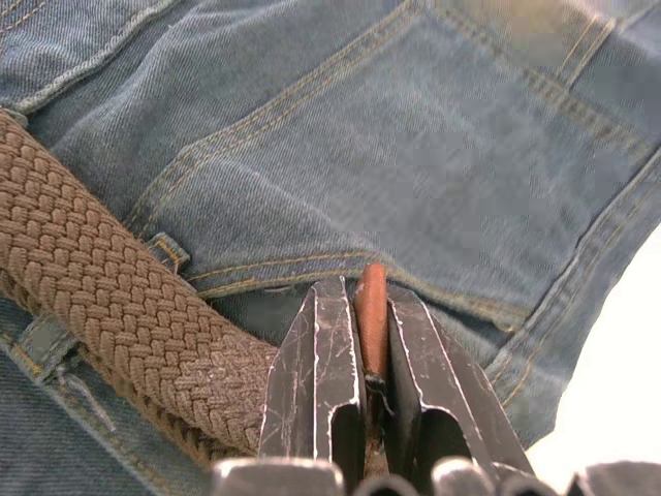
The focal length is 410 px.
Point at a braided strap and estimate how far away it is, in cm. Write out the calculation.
Position in the image: (72, 264)
Edge pixels: (77, 338), (150, 254)
Apparent size = √((150 − 77)² + (338 − 254)²) = 111 px
True size ≈ 2.8 cm
Distance from the camera = focal length × true size ÷ apparent size = 410 × 2.8 ÷ 111 = 10.3 cm
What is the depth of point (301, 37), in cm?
18.5
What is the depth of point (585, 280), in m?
0.170
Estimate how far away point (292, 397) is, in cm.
6.0
